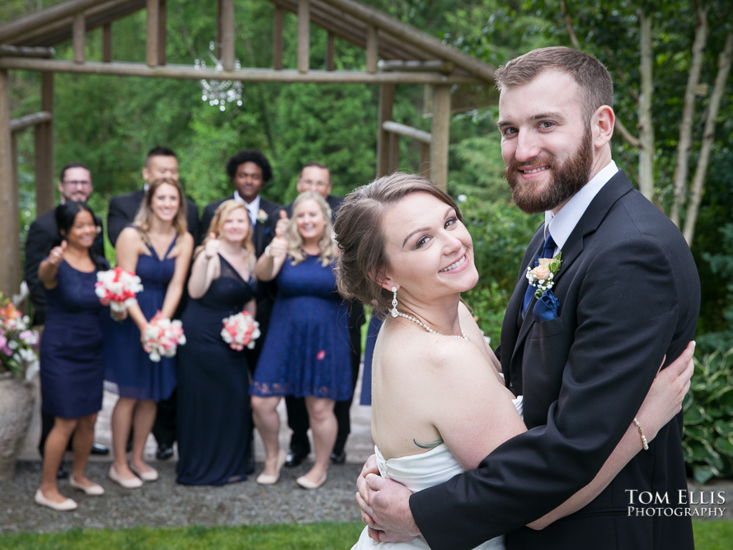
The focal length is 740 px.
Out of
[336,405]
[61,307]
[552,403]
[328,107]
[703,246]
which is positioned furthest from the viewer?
[328,107]

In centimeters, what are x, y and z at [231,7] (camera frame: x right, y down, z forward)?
(-119, -235, 653)

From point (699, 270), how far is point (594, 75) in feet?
22.7

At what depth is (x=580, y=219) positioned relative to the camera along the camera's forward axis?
80.2 inches

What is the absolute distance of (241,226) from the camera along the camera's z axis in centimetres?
588

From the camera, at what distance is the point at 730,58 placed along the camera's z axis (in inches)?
278

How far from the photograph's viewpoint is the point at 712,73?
7809mm

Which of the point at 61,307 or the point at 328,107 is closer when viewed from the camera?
the point at 61,307

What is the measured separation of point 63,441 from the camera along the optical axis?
17.7ft

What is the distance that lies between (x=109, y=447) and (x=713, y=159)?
257 inches

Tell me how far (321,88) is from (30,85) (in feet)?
35.7

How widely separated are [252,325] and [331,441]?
114 cm

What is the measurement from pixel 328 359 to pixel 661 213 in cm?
414

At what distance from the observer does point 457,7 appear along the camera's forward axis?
67.9ft

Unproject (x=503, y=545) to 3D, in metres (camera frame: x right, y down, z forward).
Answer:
(0.40, 0.79, 2.18)

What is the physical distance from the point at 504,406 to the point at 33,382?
5524mm

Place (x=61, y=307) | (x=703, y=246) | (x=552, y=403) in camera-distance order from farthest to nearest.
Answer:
(x=703, y=246), (x=61, y=307), (x=552, y=403)

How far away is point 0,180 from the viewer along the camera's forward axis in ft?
21.4

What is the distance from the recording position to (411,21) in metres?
18.5

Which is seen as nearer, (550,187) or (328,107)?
(550,187)

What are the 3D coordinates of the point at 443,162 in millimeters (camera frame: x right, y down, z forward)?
(717, -1058, 6975)

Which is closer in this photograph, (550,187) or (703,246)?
(550,187)

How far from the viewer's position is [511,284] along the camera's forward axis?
22.7 ft
